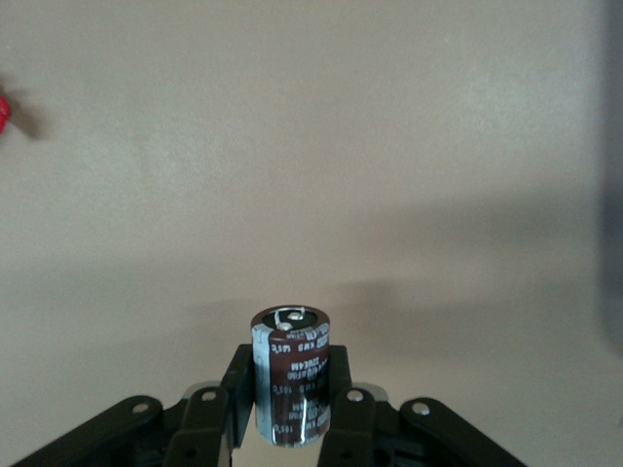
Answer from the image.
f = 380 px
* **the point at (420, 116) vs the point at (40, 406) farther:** the point at (40, 406)
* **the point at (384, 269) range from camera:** 237 mm
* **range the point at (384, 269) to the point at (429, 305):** 37 mm
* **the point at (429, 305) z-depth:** 239 mm
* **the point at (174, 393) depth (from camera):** 255 mm
